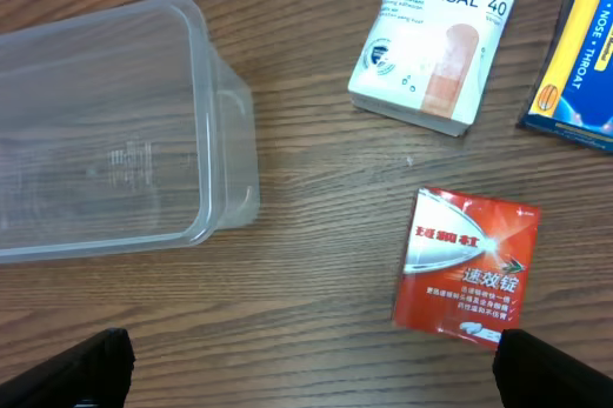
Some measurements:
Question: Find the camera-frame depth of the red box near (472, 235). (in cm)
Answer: 22.5cm.

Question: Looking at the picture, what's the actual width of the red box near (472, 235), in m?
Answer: 0.069m.

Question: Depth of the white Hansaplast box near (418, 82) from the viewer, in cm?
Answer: 22.9cm.

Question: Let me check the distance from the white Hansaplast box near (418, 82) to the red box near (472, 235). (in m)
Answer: 0.097m.

